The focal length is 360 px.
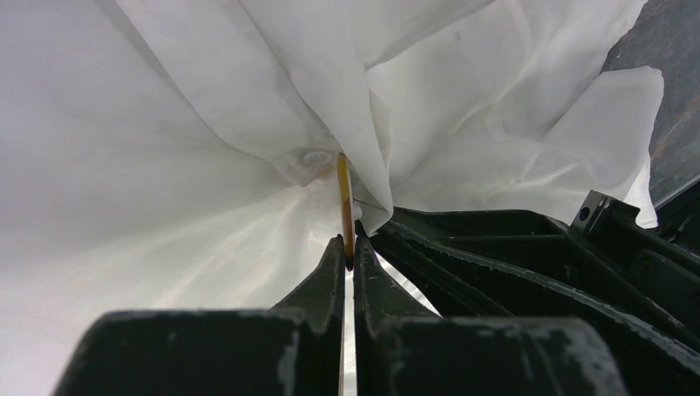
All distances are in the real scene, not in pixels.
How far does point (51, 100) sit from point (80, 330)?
106 millimetres

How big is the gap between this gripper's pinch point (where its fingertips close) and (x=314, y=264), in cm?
4.3

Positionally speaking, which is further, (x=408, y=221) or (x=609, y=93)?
(x=609, y=93)

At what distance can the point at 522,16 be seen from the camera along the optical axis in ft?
0.524

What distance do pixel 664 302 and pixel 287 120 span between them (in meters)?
0.132

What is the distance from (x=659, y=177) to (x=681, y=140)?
36 millimetres

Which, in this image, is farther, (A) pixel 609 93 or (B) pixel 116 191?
(A) pixel 609 93

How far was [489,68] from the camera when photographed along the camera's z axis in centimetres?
16.8

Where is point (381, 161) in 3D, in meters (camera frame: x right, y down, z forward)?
(0.011, -0.016, 0.154)

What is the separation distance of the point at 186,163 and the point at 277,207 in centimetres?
4.3

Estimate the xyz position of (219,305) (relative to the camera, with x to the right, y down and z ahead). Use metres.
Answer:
(-0.069, 0.054, 0.180)

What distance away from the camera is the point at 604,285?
110 millimetres

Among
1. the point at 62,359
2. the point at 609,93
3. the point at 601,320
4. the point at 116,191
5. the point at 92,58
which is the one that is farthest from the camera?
the point at 609,93

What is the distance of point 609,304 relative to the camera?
0.106 m

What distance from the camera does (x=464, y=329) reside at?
3.2cm

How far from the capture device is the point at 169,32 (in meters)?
0.112

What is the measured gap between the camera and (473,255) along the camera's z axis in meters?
0.121

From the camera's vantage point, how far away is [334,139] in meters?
0.147

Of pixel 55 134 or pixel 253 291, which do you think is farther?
pixel 253 291

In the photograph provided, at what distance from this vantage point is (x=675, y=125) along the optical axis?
0.287 metres

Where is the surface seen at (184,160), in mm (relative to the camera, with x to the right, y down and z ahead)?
(-66, -15, 138)

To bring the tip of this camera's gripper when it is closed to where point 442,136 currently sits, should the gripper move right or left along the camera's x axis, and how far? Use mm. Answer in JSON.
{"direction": "right", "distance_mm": 46}

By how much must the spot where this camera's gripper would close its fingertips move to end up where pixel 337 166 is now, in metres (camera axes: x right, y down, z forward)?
(-0.006, -0.032, -0.002)

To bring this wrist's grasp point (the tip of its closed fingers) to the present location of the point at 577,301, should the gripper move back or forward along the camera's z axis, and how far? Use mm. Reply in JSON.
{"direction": "back", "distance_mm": 54}

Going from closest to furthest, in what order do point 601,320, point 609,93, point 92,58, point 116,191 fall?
point 601,320, point 92,58, point 116,191, point 609,93

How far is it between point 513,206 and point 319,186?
120mm

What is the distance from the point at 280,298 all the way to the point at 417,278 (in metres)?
0.090
